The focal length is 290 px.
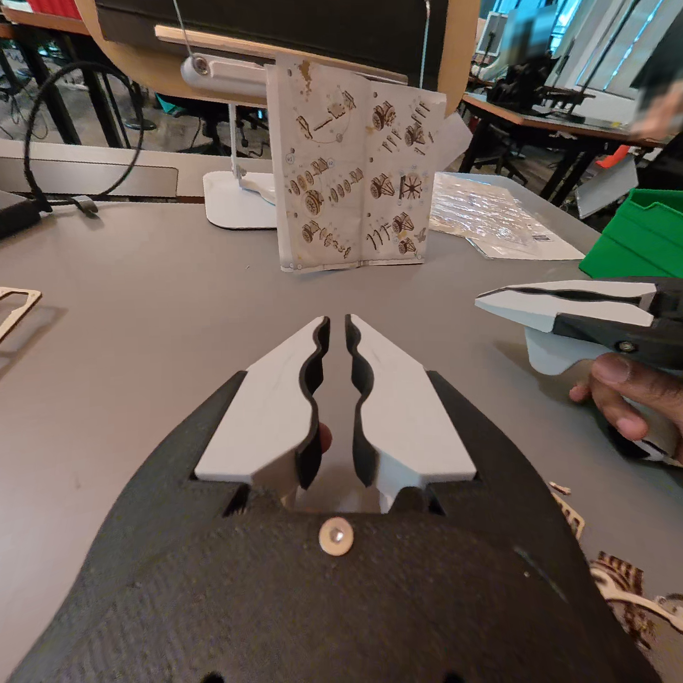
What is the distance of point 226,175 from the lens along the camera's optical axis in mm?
421

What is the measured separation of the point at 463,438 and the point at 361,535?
3.6 centimetres

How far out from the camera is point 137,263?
0.886ft

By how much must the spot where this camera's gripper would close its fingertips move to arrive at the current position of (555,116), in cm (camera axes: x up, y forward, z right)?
(151.1, 179.1, 145.3)

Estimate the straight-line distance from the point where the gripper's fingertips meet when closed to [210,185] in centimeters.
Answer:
36.2

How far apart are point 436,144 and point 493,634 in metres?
0.369

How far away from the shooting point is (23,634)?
0.113m

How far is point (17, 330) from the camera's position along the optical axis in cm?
20.3

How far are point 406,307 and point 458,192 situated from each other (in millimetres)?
384

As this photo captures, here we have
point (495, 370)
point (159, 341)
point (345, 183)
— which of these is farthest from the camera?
point (345, 183)

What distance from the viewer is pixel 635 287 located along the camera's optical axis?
0.185 m

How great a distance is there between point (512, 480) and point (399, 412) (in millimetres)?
29

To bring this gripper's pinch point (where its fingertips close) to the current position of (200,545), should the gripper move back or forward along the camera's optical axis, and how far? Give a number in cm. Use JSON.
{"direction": "back", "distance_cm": 10.4}

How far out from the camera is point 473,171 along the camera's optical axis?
3.206 m

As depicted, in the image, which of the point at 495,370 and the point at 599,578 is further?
the point at 495,370

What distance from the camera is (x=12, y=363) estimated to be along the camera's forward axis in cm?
18.6

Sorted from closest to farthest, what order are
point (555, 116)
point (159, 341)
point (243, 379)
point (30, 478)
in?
point (243, 379) → point (30, 478) → point (159, 341) → point (555, 116)

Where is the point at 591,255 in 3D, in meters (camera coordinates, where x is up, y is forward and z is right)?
(0.118, 0.391, 0.341)

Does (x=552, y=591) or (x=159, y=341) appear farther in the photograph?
(x=159, y=341)

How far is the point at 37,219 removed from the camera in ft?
0.934

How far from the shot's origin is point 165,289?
254 mm

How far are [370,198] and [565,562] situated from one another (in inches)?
12.31

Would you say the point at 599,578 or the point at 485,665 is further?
the point at 599,578

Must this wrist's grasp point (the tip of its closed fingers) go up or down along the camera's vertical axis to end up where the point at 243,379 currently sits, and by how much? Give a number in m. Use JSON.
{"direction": "down", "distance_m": 0.026}

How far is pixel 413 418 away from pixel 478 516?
0.085ft

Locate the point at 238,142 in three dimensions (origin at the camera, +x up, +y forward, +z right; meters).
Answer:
(1.825, 2.623, -0.943)

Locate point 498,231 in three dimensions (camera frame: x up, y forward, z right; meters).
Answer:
(0.172, 0.449, 0.246)
